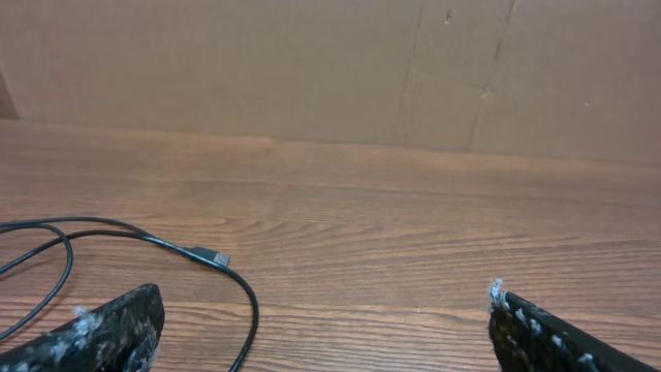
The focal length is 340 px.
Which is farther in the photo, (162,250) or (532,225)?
(532,225)

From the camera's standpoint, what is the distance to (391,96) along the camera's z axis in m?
0.591

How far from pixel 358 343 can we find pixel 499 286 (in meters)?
0.164

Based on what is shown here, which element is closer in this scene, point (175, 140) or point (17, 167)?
point (17, 167)

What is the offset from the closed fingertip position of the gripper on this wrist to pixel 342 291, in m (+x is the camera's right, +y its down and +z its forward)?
(0.011, 0.066, 0.223)

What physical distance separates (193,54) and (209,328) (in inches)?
17.62

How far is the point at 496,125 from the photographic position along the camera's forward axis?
62.4 centimetres

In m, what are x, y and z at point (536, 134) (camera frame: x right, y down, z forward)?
(0.391, -0.099, 0.636)

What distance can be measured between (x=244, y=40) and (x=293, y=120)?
152 millimetres

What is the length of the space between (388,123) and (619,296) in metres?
0.404

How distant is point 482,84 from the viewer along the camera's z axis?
0.587 meters

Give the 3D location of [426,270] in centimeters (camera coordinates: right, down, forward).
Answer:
(9.9, 8.8, 35.3)

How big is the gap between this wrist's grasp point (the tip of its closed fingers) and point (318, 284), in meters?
0.236

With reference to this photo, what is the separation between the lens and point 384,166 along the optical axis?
552 mm

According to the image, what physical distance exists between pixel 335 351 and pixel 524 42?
0.568 m

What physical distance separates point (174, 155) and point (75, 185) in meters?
0.134

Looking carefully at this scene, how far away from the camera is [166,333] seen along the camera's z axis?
0.868 feet

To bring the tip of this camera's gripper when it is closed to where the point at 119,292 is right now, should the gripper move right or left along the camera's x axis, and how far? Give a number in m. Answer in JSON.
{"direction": "left", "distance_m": 0.186}

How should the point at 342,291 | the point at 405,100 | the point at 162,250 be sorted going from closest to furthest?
the point at 342,291 → the point at 162,250 → the point at 405,100

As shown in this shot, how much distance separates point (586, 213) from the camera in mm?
482

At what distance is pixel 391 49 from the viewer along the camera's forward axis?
0.552 metres

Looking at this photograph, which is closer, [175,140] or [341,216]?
[341,216]

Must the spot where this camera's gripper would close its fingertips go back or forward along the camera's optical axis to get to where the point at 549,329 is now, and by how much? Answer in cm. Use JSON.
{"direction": "back", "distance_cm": 2.4}

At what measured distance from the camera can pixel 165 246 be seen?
34.6cm

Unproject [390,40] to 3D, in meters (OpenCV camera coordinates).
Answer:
(0.097, -0.238, 0.547)

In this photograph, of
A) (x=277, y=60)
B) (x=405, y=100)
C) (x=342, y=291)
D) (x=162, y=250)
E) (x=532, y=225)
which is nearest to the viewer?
(x=342, y=291)

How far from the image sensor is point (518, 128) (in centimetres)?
62.9
